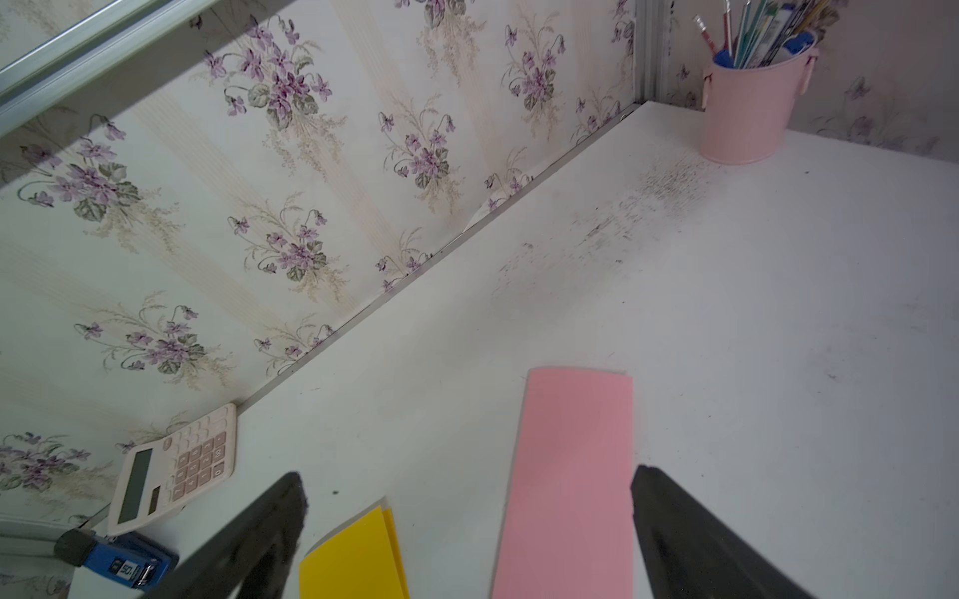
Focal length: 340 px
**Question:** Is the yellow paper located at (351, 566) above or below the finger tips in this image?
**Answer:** In the image, the yellow paper located at (351, 566) is below the finger tips.

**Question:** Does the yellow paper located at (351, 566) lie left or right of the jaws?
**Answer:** The yellow paper located at (351, 566)? left.

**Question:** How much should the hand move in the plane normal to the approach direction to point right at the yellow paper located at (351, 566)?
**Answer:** Move the gripper 4.7 in left and 11.1 in down.

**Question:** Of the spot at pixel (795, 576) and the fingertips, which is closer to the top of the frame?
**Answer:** The fingertips are closer to the top edge than the spot at pixel (795, 576).

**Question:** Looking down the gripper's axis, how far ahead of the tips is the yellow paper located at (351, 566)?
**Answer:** Approximately 4.7 in.

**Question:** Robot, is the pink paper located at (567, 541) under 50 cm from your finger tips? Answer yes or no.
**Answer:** Yes.

